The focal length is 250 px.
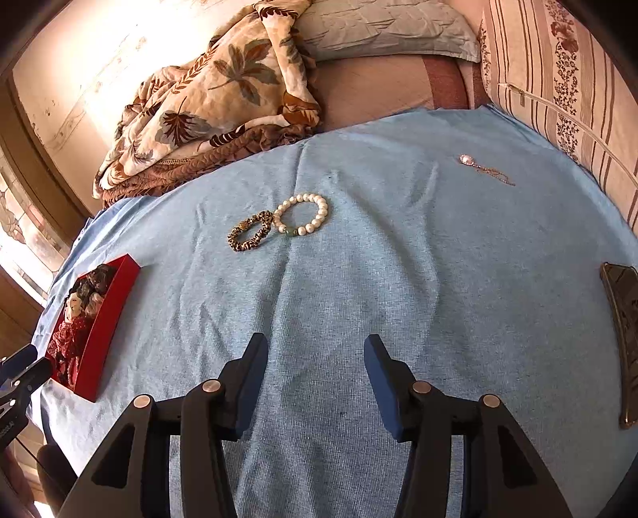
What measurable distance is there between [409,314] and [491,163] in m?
0.253

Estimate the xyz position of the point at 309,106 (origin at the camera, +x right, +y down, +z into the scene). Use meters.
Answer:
(-0.010, -0.340, 0.410)

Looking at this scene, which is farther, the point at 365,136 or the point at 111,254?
the point at 111,254

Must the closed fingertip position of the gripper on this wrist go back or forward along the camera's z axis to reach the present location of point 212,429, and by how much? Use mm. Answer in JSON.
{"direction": "back", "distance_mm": 75}

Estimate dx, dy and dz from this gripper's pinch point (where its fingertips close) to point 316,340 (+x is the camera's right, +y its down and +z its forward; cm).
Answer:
(0.0, 1.2, 5.0)

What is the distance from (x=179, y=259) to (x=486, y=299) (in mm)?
355

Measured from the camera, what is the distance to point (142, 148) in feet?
1.381

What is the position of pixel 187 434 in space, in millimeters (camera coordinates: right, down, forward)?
(-35, 43, 49)

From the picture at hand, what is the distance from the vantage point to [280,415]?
0.486 ft

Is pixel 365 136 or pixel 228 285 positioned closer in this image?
pixel 228 285

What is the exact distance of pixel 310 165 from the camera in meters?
0.344

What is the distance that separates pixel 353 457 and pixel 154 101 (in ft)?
2.759

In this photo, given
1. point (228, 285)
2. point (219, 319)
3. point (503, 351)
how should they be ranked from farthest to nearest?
point (228, 285), point (219, 319), point (503, 351)

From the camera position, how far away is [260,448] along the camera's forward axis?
0.134m

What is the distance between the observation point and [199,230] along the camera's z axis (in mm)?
332

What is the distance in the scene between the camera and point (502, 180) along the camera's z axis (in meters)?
0.215

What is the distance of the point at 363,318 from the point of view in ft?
0.583

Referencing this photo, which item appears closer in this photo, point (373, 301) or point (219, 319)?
point (373, 301)

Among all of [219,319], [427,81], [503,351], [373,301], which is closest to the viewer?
[503,351]

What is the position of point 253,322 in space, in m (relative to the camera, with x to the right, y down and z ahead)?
(-0.053, 0.041, 0.205)

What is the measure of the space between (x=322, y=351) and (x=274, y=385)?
44mm

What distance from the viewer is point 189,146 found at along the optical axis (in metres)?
0.442

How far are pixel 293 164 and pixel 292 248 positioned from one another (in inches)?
7.52

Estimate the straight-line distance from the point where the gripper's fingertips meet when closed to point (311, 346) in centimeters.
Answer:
5.0

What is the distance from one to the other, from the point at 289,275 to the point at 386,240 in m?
0.095

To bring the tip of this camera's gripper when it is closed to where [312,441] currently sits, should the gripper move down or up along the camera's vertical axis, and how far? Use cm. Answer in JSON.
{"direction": "down", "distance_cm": 7.1}

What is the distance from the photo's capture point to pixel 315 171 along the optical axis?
1.086 ft
